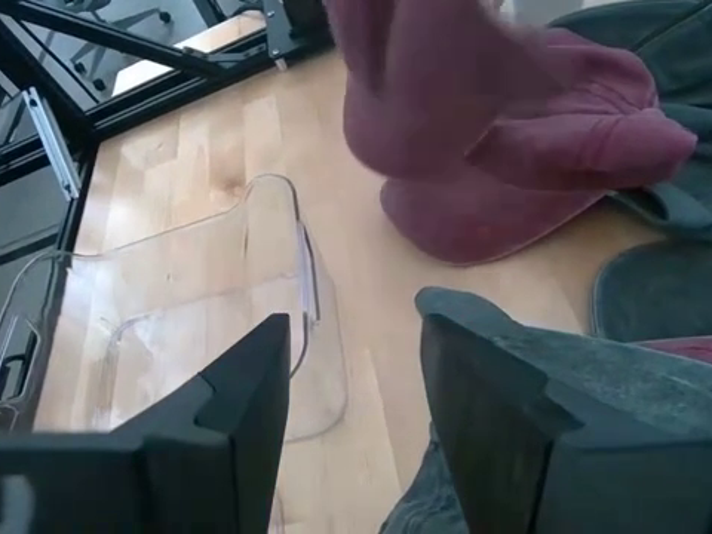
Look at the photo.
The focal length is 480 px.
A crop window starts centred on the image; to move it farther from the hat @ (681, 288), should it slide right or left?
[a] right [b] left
[b] left
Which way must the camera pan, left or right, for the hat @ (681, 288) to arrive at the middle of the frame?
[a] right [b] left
[a] right
